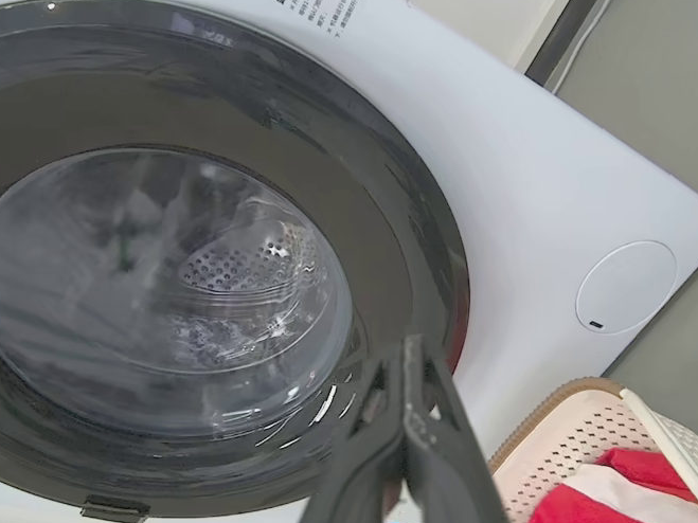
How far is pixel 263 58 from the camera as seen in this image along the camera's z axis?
31.2 centimetres

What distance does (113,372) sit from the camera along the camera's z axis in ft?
1.660

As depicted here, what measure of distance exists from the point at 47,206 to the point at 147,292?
0.106 meters

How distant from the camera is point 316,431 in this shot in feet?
1.628

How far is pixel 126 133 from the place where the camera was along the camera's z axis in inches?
13.54

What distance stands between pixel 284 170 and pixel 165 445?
32.1 centimetres

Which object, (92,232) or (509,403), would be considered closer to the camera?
(92,232)

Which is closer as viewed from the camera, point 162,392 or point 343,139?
point 343,139

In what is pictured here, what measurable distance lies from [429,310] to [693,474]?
21.3 cm

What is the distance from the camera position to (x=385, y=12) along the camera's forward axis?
0.341m

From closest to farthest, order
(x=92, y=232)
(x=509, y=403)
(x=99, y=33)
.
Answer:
(x=99, y=33), (x=92, y=232), (x=509, y=403)

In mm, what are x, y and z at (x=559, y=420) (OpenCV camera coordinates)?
(190, 144, 449)

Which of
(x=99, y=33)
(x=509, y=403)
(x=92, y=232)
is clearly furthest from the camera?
(x=509, y=403)

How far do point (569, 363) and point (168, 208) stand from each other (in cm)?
40.5

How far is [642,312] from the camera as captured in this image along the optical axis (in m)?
0.486

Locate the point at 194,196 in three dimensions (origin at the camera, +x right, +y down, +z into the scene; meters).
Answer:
(-0.121, -0.051, 0.425)

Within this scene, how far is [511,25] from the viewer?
27.34 inches

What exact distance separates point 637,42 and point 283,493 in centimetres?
73.4

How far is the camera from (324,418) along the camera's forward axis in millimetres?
489

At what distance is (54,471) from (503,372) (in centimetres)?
43.6

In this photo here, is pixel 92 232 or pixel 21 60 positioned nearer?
pixel 21 60

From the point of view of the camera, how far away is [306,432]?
500mm

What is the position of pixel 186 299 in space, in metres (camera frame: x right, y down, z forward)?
(-0.143, 0.035, 0.479)
